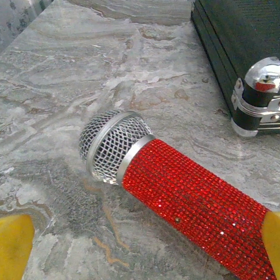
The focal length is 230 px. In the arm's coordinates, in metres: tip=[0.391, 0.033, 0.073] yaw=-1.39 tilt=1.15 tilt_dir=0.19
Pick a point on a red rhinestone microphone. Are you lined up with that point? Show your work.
Red rhinestone microphone: pixel (186, 199)
Spot straight below the gripper: (149, 260)
Offset right in the picture ≈ 0.021 m
Offset up in the picture ≈ 0.021 m
Picture right, in the arm's axes = (cos(yaw), sin(yaw)) = (cos(-1.39), sin(-1.39)) = (0.180, -0.984)
Picture up, in the arm's axes = (-sin(yaw), cos(yaw)) = (0.984, 0.180)
Move = offset right × picture right + offset up × picture up = 0.021 × (0.180, -0.984) + 0.021 × (0.984, 0.180) = (0.024, -0.017) m
Goal = tip + move = (0.391, 0.033) + (0.024, -0.017) = (0.415, 0.016) m
Distance to move = √(0.024² + (-0.017)²) = 0.029 m
Lined up (within 0.02 m)? 0.029 ≥ 0.02, so no
